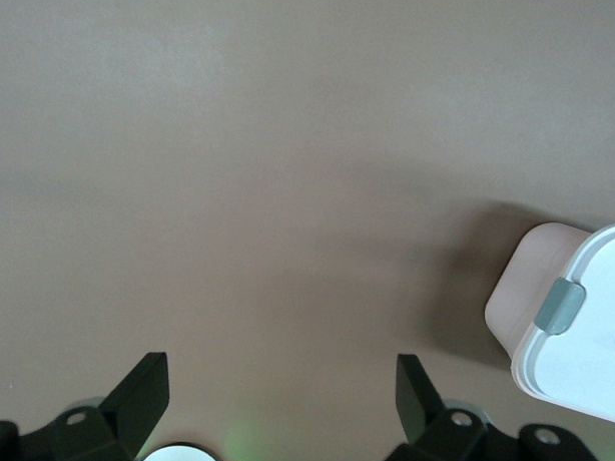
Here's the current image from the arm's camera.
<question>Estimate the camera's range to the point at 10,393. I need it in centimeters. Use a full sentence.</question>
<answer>The point at 10,393 has a depth from the camera of 65.8 centimeters.</answer>
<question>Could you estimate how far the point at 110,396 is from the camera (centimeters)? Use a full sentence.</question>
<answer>Looking through the camera, the point at 110,396 is about 11.9 centimeters away.</answer>
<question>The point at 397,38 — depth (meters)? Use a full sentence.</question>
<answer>The z-distance from the camera to the point at 397,38 is 0.509 meters.</answer>
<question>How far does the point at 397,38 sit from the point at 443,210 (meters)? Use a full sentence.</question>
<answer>The distance of the point at 443,210 from the point at 397,38 is about 0.246 meters.</answer>
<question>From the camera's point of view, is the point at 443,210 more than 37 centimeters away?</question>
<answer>Yes.</answer>
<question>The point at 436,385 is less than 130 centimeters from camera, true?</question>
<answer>Yes.</answer>
